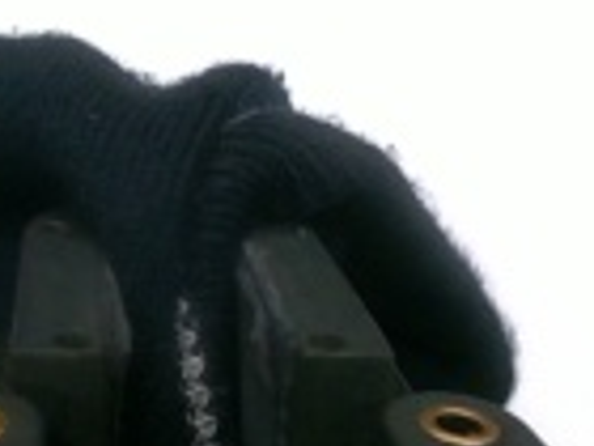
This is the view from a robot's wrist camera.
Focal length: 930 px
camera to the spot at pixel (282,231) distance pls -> 10.2 cm
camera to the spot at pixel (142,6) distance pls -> 30.6 cm
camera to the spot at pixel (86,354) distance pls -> 7.6 cm
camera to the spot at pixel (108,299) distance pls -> 8.8 cm
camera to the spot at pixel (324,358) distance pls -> 8.0 cm
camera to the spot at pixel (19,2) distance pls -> 29.9 cm
